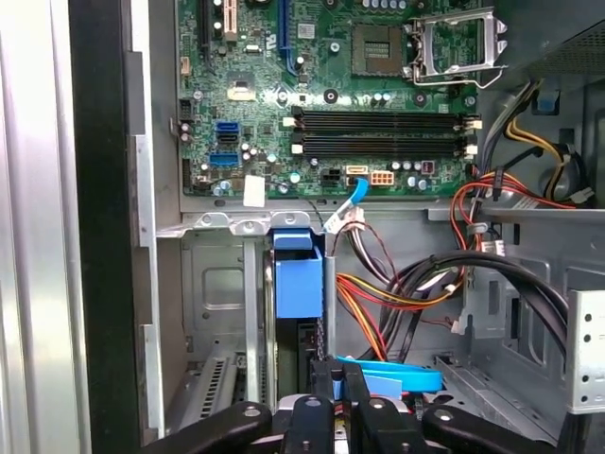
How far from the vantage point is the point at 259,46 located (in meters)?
0.297

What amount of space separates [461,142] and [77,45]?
10.78 inches

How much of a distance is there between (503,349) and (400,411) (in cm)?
22.6

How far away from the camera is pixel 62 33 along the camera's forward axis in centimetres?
29.6

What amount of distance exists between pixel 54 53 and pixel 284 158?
0.666 ft

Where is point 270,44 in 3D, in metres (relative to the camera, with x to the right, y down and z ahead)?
(-0.025, -0.149, 0.297)

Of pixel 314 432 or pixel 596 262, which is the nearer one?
pixel 314 432

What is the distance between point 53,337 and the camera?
31.3cm

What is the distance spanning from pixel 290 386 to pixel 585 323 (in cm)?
14.4

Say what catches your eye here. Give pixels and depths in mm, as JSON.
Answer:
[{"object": "disk", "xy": [297, 285], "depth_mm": 168}]

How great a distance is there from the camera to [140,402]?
0.150 metres

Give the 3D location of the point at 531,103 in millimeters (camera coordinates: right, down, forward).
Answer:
(205, -114, 330)

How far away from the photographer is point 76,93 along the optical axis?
0.139 m

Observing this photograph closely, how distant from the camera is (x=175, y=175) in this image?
0.942ft

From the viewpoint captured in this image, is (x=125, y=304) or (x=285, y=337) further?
(x=285, y=337)

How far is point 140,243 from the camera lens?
15.0 centimetres

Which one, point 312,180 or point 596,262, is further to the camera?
point 312,180

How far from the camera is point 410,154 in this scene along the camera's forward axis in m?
0.307
